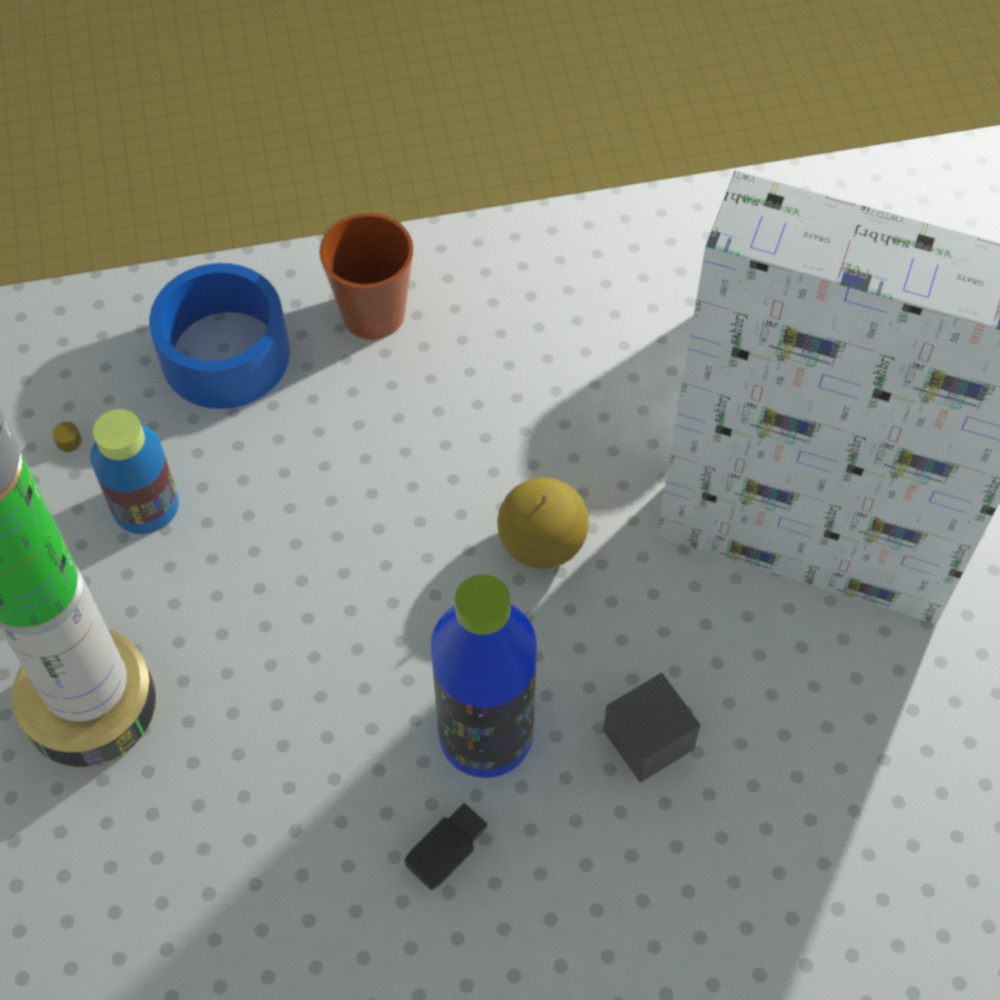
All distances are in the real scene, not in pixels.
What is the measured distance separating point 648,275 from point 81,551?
1.498ft

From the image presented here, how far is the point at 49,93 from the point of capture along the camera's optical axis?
253.3 cm

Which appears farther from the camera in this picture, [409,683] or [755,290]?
[409,683]

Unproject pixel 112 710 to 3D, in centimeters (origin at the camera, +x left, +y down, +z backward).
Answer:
(24.0, 13.0, -103.5)

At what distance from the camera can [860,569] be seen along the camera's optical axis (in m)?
1.077

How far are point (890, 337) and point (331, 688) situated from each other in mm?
429

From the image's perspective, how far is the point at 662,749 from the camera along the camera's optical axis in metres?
1.017

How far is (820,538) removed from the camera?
106.3cm

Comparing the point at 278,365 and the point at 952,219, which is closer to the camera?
the point at 278,365

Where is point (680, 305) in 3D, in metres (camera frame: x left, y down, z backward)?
(-0.133, -0.143, -1.231)

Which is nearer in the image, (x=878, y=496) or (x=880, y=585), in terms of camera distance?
(x=878, y=496)

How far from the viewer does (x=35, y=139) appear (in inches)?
97.93

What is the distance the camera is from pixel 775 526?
107.0 cm

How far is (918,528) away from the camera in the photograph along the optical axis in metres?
1.013

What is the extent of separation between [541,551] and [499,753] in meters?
0.141

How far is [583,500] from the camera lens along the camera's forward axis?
3.771 ft

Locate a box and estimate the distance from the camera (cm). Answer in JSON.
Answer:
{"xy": [839, 397], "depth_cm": 93.1}

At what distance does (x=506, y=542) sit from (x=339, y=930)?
26.8cm
